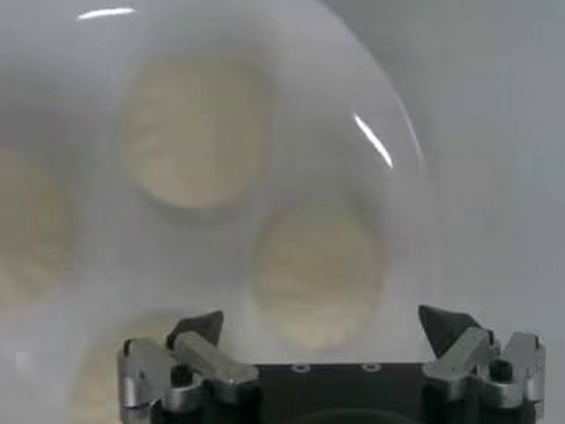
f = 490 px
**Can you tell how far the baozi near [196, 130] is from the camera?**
roughly 10.6 inches

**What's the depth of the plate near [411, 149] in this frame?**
roughly 11.7 inches

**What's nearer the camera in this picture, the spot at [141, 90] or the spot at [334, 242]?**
the spot at [141, 90]

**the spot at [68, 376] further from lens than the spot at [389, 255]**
no

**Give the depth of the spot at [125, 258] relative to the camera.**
roughly 10.2 inches

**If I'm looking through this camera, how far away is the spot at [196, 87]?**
roughly 10.5 inches

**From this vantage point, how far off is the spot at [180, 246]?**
roughly 10.6 inches

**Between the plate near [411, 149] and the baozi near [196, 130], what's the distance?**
roughly 5.1 inches

